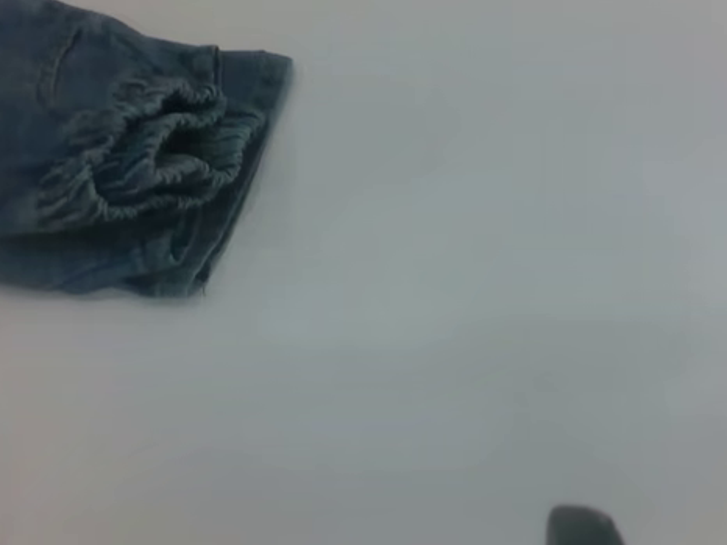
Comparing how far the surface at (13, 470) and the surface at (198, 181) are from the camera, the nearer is the surface at (13, 470).
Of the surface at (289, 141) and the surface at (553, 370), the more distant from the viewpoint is the surface at (289, 141).
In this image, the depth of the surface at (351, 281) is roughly 50.1 cm.
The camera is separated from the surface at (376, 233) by 51.6 cm.
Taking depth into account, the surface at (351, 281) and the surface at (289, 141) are 11.3 cm apart.
